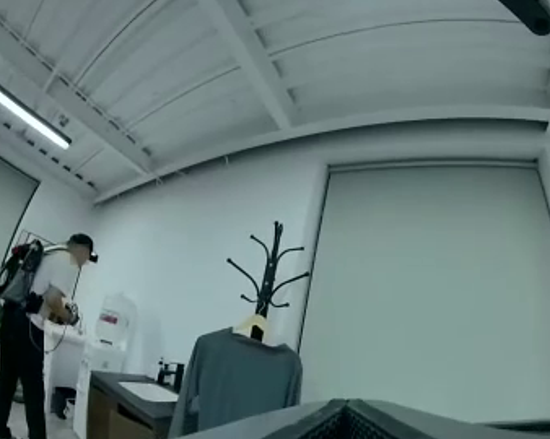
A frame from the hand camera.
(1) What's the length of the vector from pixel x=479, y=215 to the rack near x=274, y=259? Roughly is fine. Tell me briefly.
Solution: Looks like 4 feet.
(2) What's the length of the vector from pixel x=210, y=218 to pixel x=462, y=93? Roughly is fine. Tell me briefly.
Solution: Looks like 7 feet.
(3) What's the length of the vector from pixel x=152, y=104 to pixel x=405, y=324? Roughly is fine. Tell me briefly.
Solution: Looks like 10 feet.
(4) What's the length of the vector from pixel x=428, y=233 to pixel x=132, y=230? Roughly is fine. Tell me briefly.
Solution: Looks like 11 feet.
